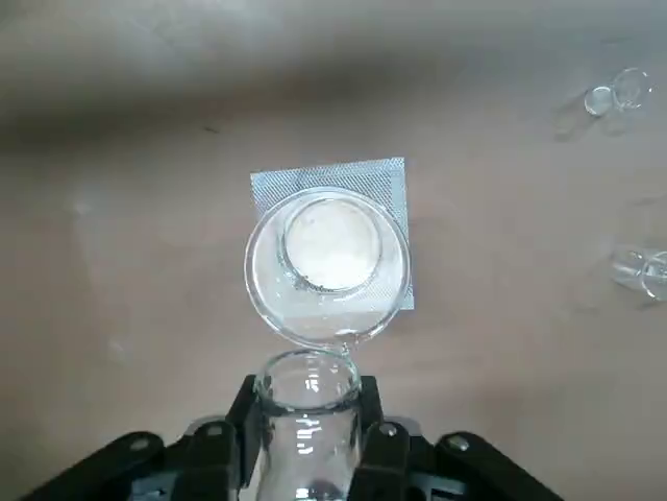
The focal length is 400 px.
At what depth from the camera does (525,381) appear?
19.50 inches

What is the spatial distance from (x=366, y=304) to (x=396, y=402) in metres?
0.218

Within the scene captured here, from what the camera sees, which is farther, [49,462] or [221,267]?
[49,462]

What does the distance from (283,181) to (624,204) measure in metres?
0.400

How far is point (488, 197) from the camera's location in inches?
18.27

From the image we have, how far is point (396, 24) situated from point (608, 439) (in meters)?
0.563

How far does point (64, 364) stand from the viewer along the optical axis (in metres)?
0.497

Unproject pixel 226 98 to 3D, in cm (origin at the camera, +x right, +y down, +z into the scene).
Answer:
(-12.1, -17.2, 45.0)

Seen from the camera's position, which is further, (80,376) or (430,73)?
(80,376)

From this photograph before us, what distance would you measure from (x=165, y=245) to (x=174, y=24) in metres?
0.246

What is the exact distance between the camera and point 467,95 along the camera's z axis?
1.470ft

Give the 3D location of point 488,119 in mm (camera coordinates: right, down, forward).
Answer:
(172, -149, 452)

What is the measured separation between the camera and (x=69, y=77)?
1.472 feet

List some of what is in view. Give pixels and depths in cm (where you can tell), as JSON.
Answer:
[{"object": "beaker", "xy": [330, 267]}, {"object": "flask", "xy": [304, 450], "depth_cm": 13.3}, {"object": "square mesh plate", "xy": [391, 183]}]

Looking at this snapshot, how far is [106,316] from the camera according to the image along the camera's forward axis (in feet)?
1.601

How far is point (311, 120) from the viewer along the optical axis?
1.483 feet

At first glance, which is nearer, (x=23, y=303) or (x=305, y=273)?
(x=305, y=273)

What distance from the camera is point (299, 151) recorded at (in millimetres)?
457
